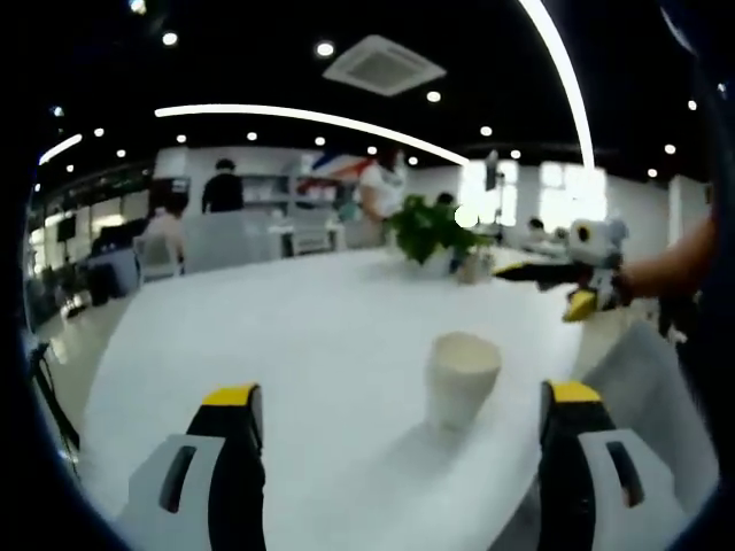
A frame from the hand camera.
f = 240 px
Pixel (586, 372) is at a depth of 32.4 cm.
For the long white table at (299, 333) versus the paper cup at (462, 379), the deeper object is the long white table.
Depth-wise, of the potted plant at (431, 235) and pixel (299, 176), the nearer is the potted plant at (431, 235).
